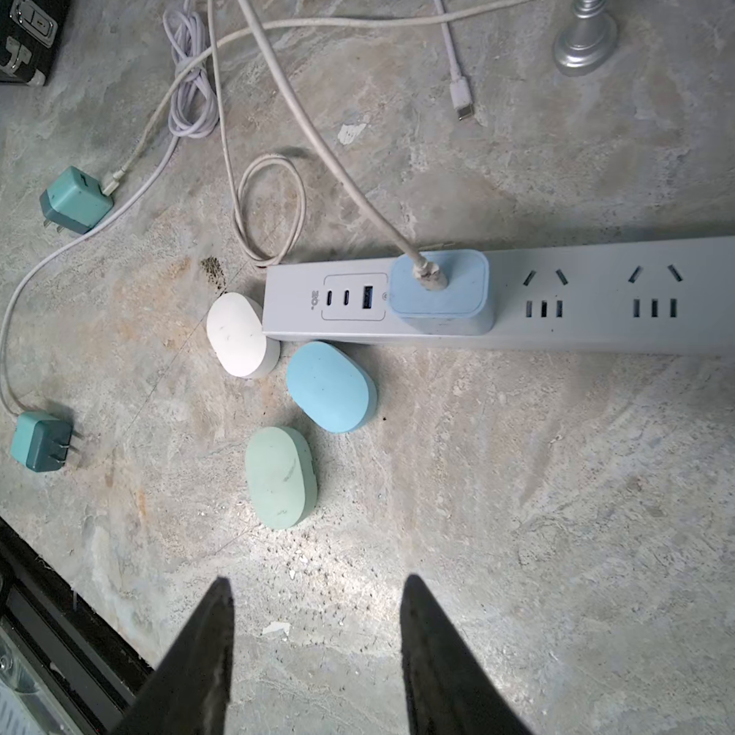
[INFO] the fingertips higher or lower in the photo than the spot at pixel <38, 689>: higher
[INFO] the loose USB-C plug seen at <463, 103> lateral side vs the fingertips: right
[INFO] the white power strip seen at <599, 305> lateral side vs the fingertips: right
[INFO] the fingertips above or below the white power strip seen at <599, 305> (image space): below
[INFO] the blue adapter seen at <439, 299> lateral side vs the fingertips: right
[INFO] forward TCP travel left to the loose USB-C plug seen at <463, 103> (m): 0.232
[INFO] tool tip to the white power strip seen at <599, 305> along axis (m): 0.119
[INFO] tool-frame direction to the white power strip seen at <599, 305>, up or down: up
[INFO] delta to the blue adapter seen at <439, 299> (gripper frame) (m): right by 0.055; up by 0.031; forward by 0.108
